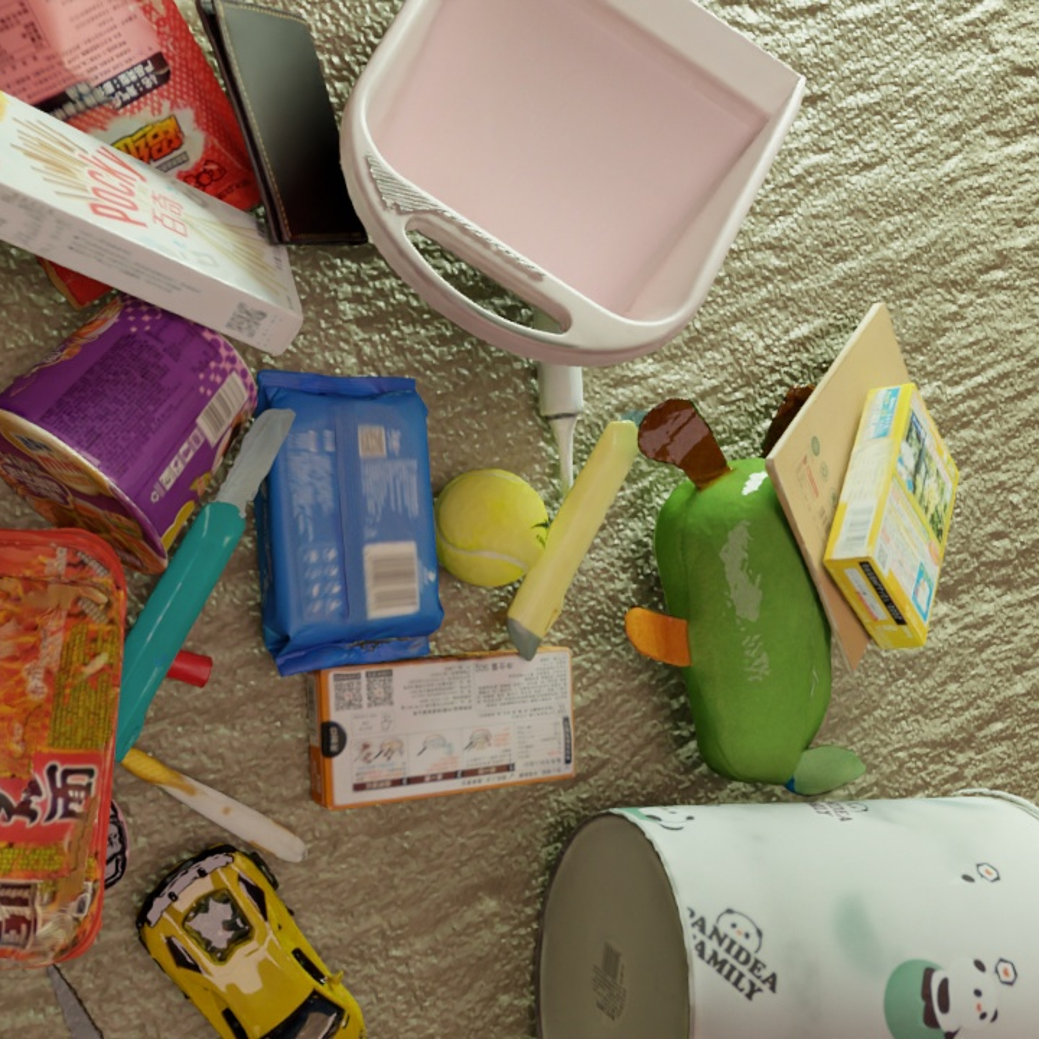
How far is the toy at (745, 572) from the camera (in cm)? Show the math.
Edge pixels: (662, 401), (810, 795)
Actual size across the line of sight ≈ 25.1 cm
Size in the image = √((810 - 662)² + (795 - 401)²) = 421 px
Focal length ≈ 1320 px
Depth = focal length · actual size / size in the image = 1320 · 25.1 / 421 = 78.7 cm
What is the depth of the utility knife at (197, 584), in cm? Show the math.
Edge pixels: (291, 410), (115, 759)
Actual size across the line of sight ≈ 19.1 cm
Size in the image = √((291 - 115)² + (759 - 410)²) = 391 px
Depth = focal length · actual size / size in the image = 1320 · 19.1 / 391 = 64.5 cm
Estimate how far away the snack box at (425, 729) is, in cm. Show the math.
Edge pixels: (310, 741), (574, 712)
Actual size across the line of sight ≈ 14.7 cm
Size in the image = √((574 - 310)² + (741 - 712)²) = 266 px
Depth = focal length · actual size / size in the image = 1320 · 14.7 / 266 = 72.9 cm
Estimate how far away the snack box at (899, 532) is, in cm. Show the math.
Edge pixels: (917, 392), (867, 635)
Actual size across the line of sight ≈ 15.0 cm
Size in the image = √((917 - 867)² + (635 - 392)²) = 248 px
Depth = focal length · actual size / size in the image = 1320 · 15.0 / 248 = 79.8 cm
